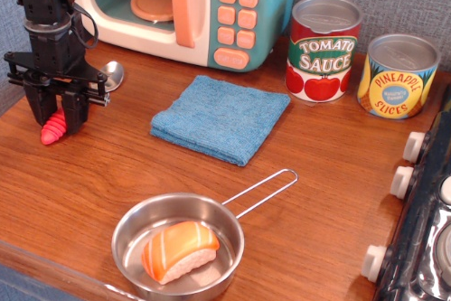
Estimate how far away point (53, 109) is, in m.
0.551
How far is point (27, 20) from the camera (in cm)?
46.0
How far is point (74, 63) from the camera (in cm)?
50.5
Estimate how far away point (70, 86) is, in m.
0.510
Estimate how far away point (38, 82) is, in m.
0.511
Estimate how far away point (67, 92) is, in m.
0.502
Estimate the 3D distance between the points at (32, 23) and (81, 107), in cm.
8.6
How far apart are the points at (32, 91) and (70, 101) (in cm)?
3.9
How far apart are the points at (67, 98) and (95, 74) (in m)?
0.035
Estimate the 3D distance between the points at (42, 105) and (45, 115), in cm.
1.3
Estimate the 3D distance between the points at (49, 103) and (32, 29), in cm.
9.6
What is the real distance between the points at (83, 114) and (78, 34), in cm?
7.8
